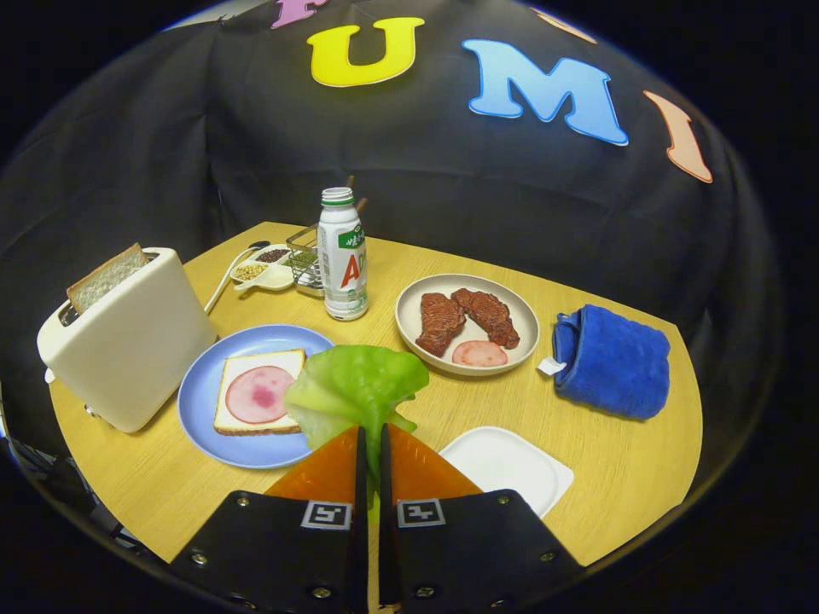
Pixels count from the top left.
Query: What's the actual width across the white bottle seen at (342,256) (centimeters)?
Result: About 6 cm.
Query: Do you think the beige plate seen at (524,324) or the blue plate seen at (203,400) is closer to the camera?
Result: The blue plate.
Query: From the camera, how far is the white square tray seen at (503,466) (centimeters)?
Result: About 21 cm.
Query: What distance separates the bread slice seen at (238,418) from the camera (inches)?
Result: About 10 in.
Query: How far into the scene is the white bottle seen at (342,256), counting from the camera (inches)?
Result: About 13 in.
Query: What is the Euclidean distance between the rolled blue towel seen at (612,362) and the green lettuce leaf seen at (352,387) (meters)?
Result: About 0.31 m.
